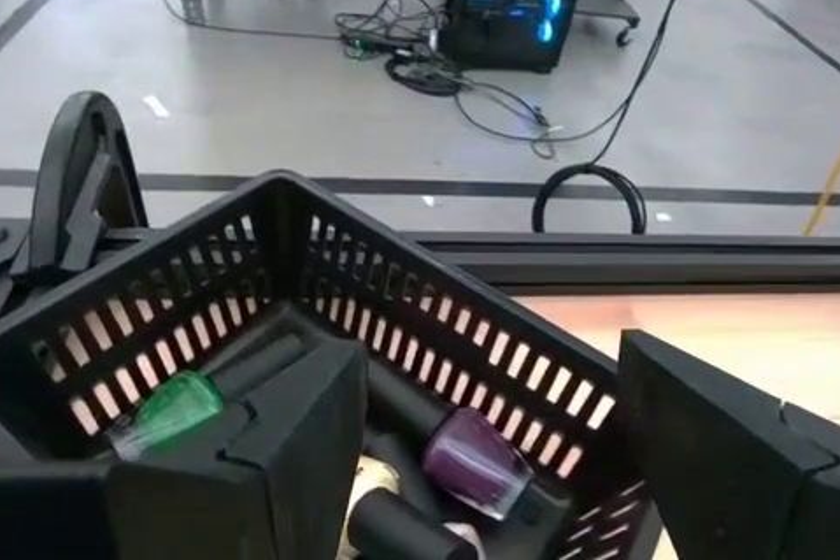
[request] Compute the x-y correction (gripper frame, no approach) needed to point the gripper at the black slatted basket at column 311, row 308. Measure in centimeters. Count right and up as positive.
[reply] [-6, -4]
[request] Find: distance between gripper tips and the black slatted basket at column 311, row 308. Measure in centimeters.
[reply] 12
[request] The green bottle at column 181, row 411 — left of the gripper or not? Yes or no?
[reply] Yes.
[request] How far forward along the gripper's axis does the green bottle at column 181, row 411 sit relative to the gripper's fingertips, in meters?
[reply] 0.04
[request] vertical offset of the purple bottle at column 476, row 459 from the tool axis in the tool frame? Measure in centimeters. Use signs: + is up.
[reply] -6
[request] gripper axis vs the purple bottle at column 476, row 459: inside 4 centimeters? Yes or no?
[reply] No.
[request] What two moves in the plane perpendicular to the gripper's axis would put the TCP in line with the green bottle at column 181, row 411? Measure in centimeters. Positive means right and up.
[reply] [-9, -5]
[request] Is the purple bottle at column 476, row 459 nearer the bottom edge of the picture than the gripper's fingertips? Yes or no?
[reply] Yes.
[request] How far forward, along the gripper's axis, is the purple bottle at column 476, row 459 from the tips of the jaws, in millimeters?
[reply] 38
